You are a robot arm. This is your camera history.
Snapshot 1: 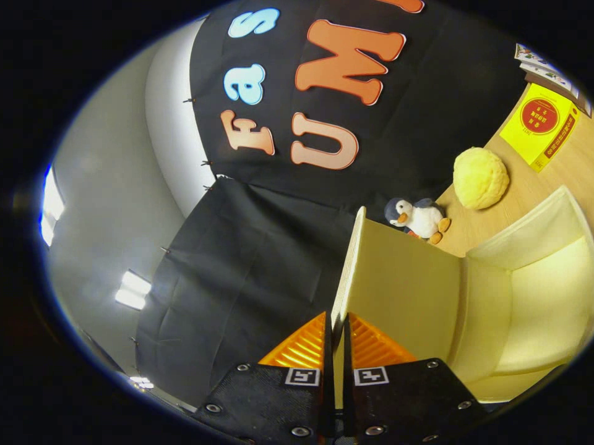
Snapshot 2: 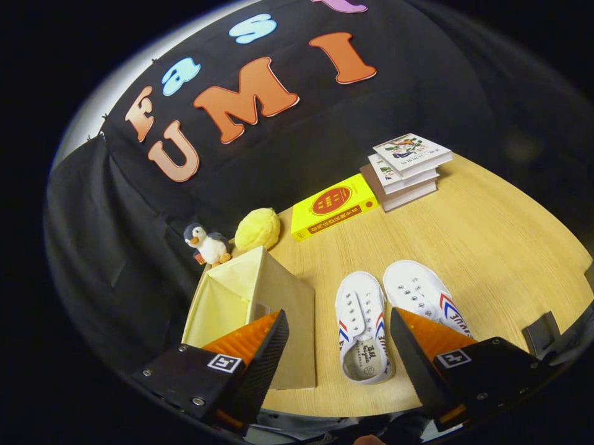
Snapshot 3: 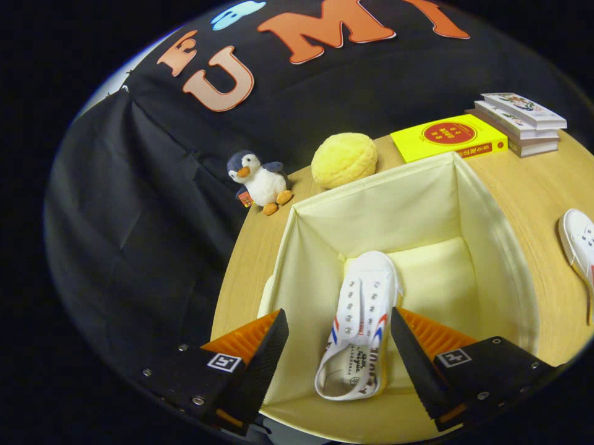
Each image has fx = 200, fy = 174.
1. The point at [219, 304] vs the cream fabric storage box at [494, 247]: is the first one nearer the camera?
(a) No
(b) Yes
(a)
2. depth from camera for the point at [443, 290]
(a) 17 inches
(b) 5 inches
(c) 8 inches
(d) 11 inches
(c)
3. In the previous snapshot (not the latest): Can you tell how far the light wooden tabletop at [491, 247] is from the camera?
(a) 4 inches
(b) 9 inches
(b)
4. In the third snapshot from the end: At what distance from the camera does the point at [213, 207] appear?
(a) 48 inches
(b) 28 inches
(a)
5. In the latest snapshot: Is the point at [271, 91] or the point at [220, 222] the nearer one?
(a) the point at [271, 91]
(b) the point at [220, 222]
(a)
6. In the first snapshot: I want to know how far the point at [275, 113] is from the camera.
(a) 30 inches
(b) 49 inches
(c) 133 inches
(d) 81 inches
(a)
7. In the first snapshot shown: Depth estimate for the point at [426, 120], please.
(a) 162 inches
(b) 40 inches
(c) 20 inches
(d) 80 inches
(c)
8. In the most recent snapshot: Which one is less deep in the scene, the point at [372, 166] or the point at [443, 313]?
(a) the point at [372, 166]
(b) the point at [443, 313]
(b)
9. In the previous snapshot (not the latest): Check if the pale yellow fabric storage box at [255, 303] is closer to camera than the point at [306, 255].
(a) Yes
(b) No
(a)
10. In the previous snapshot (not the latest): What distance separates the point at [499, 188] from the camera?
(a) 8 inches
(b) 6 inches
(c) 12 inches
(c)
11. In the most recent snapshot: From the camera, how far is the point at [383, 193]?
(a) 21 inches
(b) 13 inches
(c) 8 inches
(c)
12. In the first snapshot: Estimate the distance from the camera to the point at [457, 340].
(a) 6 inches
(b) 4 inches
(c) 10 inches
(a)
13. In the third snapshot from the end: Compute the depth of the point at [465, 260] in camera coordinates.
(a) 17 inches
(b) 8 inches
(b)
